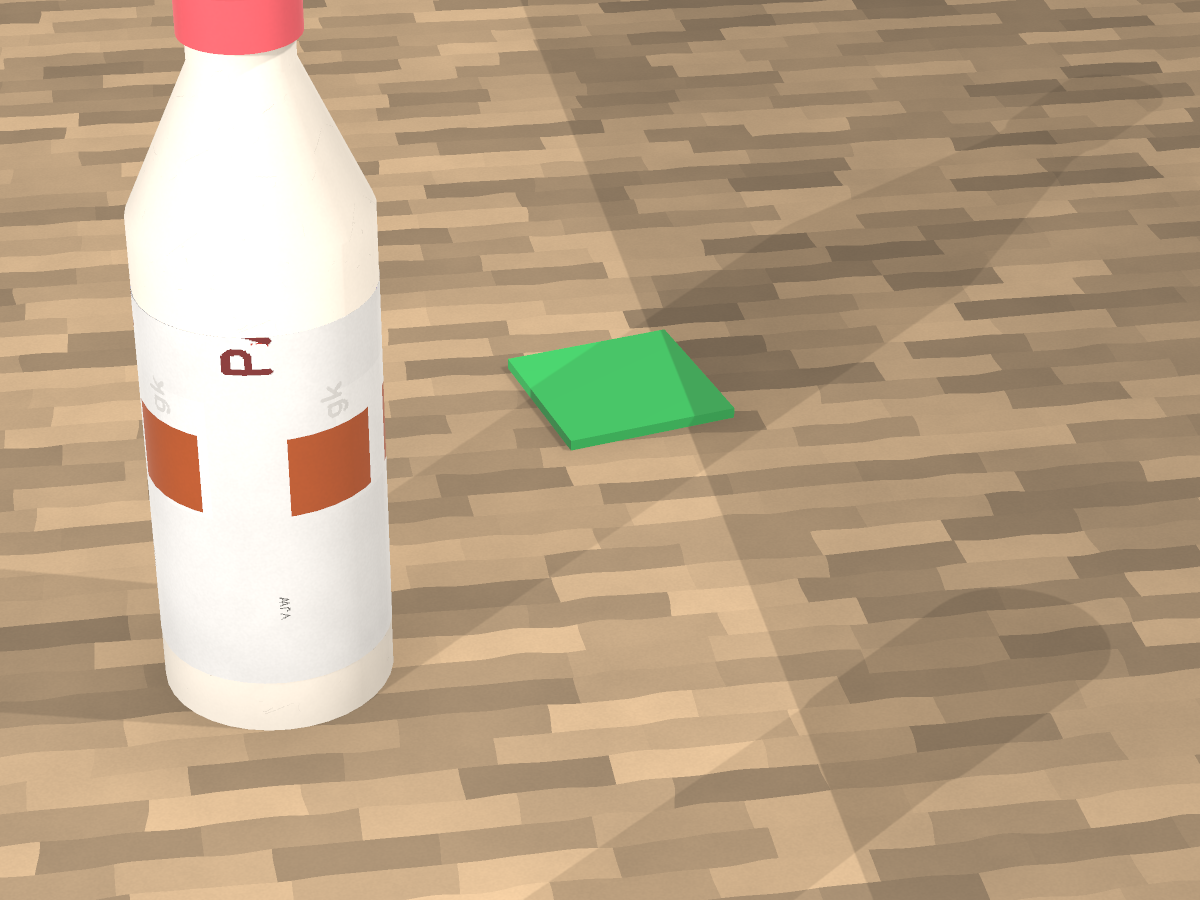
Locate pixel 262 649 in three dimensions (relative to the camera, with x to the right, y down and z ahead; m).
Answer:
(-0.085, 0.051, 0.673)

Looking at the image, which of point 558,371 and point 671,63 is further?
point 671,63

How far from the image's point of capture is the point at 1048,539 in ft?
2.52

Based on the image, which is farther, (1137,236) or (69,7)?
(69,7)

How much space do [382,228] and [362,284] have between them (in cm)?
29.8

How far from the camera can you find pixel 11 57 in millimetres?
1061

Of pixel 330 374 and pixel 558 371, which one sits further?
pixel 558 371

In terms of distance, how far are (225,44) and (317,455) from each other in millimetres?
105

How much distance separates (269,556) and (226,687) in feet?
0.14

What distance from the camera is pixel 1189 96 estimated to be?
104.0cm

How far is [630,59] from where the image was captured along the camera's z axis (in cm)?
106.6

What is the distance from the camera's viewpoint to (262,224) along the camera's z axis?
61.6cm

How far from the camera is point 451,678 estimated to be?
2.319 ft

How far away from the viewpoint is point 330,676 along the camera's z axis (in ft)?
2.24

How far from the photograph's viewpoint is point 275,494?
650 millimetres

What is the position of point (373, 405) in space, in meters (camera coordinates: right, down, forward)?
(-0.056, -0.011, 0.659)

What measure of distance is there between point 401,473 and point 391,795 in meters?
0.15

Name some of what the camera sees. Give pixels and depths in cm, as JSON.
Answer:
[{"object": "tile", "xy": [619, 389], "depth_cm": 83.2}]
